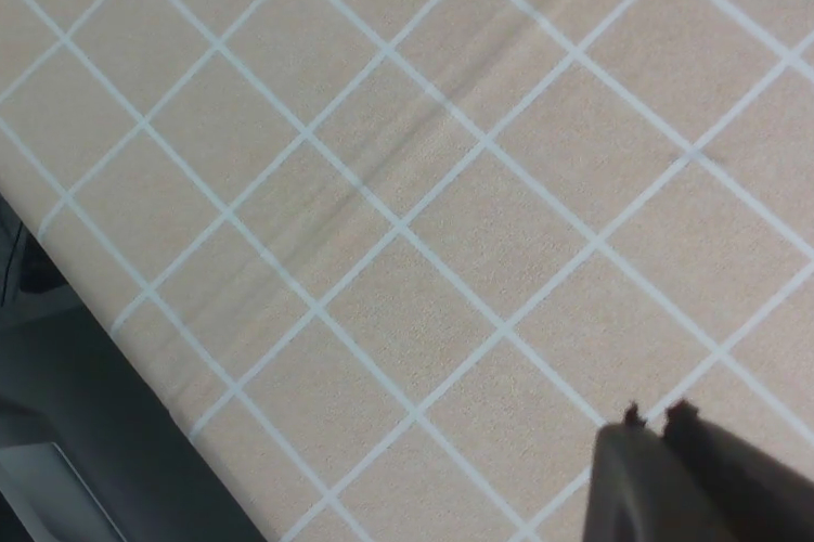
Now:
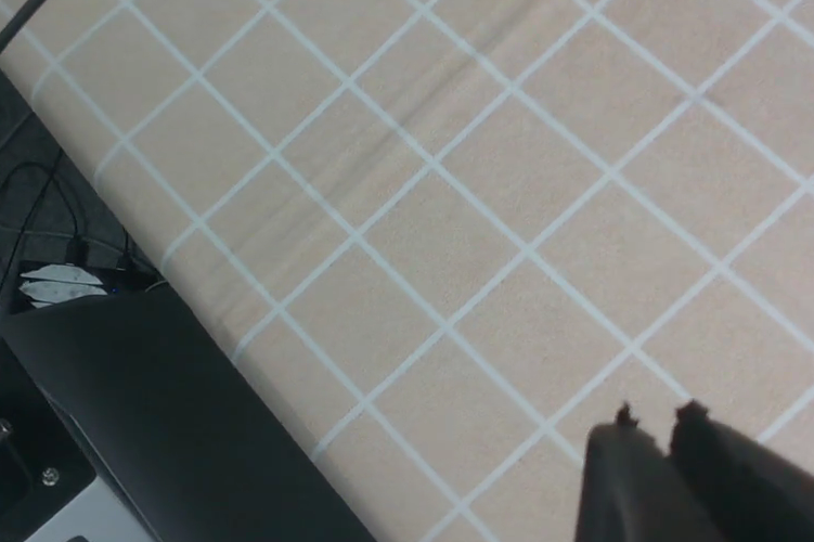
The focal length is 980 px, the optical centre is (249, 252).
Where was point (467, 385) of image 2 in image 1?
[439, 479]
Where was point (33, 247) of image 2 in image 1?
hidden
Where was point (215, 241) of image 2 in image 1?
[165, 311]
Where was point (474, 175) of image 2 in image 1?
[444, 241]
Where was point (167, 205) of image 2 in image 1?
[114, 270]
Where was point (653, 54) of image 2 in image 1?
[644, 103]
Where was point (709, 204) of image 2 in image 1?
[707, 279]
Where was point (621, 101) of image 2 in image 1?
[608, 158]
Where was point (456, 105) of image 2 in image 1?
[425, 161]
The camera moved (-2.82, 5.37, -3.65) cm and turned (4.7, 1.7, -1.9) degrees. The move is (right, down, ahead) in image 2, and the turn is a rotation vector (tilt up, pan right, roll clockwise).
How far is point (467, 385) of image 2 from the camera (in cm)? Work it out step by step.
In image 1: (439, 479)
Lens distortion: small
Corrected for the turn = (439, 479) rotated by (-4.7, -1.7, 1.9) degrees = (404, 570)
Shift in y = 570 − 385 = 185 px
Pixels from centre = 570 − 252 = 318 px
Depth = (focal length × move down − pixels from centre × move ahead) / shift = (980 × 5.37 − 318 × (-3.65)) / 185 = (5262.6 − (-1160.7)) / 185 = 6423.3 / 185 = 34.7 cm
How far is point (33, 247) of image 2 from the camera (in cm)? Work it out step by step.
In image 1: hidden, so can't triangulate
Estimated depth ≈ 137.0 cm
